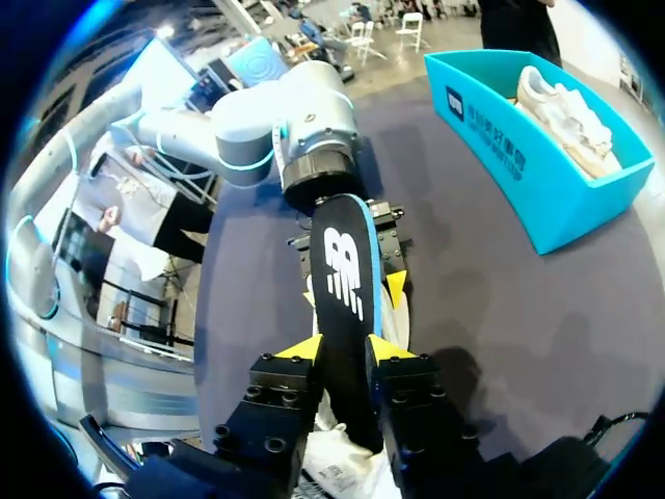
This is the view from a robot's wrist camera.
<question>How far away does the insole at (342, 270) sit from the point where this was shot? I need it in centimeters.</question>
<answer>Maybe 13.7 centimeters.</answer>
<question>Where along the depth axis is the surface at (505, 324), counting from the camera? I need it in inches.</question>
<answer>Estimated at 7.5 inches.</answer>
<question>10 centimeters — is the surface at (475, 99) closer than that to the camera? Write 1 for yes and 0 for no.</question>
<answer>0</answer>
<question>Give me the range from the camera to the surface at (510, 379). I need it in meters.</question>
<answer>Around 0.160 meters.</answer>
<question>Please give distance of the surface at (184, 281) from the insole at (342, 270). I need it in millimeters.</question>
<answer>2517 millimeters</answer>
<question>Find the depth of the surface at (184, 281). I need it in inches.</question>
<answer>That's 74.8 inches.</answer>
